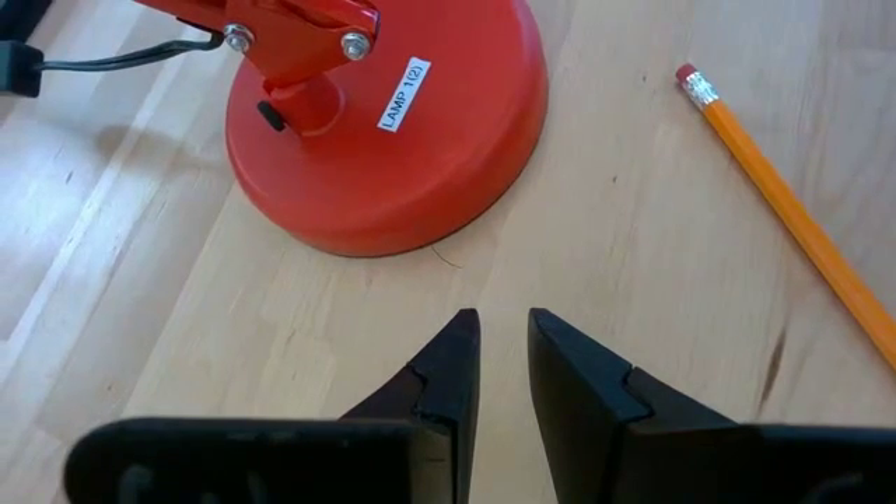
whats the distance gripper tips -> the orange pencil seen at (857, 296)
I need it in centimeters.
About 11.7 cm.
